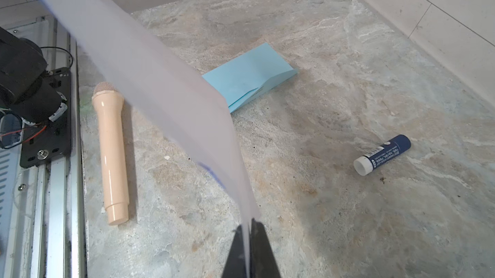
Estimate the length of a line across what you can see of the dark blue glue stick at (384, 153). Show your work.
Physical size ~ 10.2 cm
Opposite edges: (355, 170), (408, 139)
Size in pixels = sqrt((408 - 355)**2 + (170 - 139)**2) = 61 px
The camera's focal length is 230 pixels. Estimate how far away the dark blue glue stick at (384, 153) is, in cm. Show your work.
Depth = focal length * physical size / size in pixels = 230 * 10.2 / 61 = 38.5 cm
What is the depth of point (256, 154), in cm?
39.1
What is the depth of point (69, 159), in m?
0.395
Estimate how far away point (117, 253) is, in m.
0.316
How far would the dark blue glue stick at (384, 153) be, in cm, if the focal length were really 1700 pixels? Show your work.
Depth = focal length * physical size / size in pixels = 1700 * 10.2 / 61 = 284.3 cm
